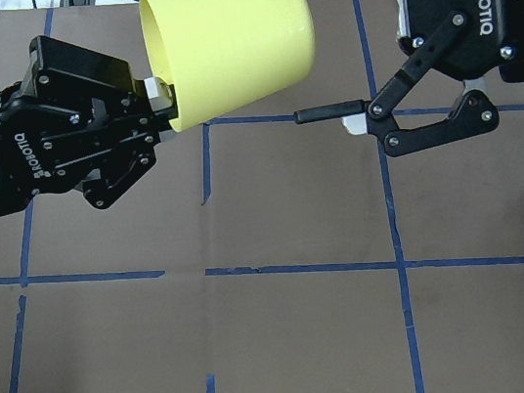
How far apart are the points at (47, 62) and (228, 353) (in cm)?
53.1
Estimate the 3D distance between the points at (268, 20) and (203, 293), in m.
0.534
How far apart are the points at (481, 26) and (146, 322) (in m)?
0.581
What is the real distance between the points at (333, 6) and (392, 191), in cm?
32.9
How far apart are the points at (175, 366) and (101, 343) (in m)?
0.099
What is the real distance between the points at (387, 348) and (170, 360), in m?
0.264
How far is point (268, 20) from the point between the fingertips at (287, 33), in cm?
2.6
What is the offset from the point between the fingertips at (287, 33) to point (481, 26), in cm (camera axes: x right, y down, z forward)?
9.5, 0.8, -3.1
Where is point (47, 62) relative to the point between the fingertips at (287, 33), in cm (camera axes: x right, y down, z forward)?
-12.9, 2.3, -2.2
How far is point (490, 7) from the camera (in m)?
0.346
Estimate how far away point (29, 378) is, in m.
0.838
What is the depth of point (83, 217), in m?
0.930
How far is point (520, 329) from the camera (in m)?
0.831
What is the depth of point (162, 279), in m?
0.882
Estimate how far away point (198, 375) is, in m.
0.828
